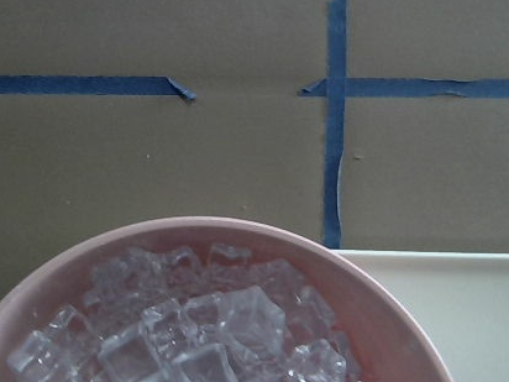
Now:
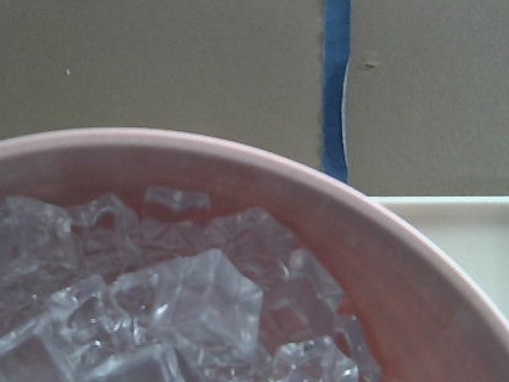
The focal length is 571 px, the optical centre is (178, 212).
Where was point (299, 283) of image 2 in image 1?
[307, 308]
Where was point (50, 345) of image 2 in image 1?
[147, 342]
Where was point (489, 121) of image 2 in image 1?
[440, 199]
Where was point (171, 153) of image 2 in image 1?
[234, 230]
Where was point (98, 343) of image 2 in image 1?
[174, 342]
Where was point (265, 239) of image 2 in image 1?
[284, 278]
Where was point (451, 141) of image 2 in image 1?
[413, 212]
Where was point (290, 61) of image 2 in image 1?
[302, 153]
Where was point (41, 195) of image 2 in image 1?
[147, 247]
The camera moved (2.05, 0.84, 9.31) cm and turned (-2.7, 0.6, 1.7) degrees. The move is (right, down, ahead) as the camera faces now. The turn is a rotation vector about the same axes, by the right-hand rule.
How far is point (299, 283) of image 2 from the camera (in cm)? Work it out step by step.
In image 1: (307, 308)
Lens distortion: small
Without the rotation = (307, 308) rotated by (2.7, -0.6, -1.7) degrees = (302, 277)
Shift in y = 277 - 283 = -6 px, too small to triangulate
Depth ~ 15.4 cm
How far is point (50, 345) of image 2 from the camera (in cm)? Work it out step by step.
In image 1: (147, 342)
Lens distortion: small
Without the rotation = (147, 342) rotated by (2.7, -0.6, -1.7) degrees = (145, 315)
Shift in x = 145 - 50 = 95 px
Pixels from centre = 145 - 178 = -33 px
Depth = (focal length * move right - pixels from centre * move ahead) / shift = (571 * 2.05 - (-33) * 9.31) / 95 = (1170.55 - (-307.23)) / 95 = 1477.78 / 95 = 15.6 cm
